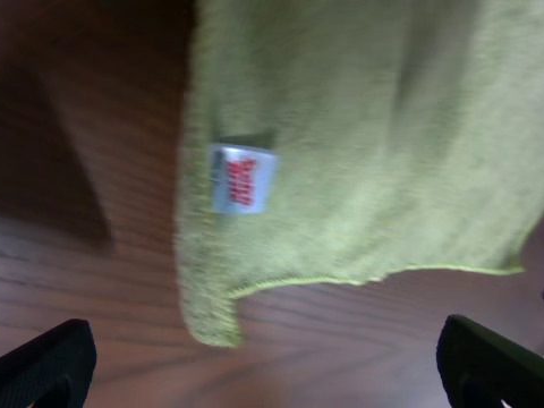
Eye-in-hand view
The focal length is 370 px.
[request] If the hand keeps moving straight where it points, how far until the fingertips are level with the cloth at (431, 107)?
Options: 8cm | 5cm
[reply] 8cm
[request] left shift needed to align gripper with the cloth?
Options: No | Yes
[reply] No
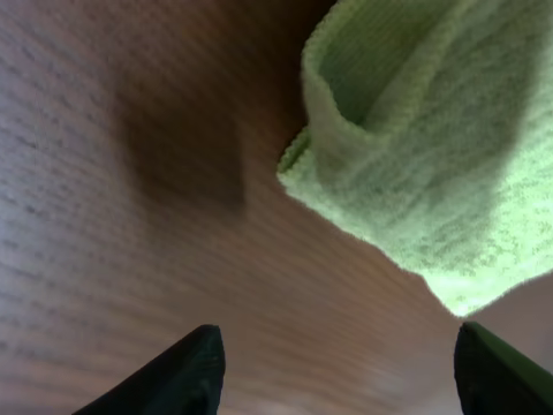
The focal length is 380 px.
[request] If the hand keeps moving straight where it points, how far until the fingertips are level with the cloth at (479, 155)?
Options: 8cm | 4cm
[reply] 4cm
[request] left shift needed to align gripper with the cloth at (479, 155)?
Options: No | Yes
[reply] No
